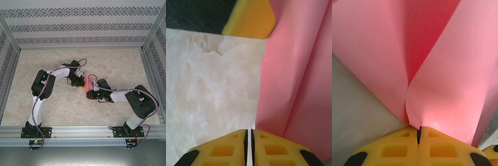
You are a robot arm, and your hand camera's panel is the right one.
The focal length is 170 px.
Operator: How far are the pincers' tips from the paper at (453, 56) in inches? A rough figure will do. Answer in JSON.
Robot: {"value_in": 2}
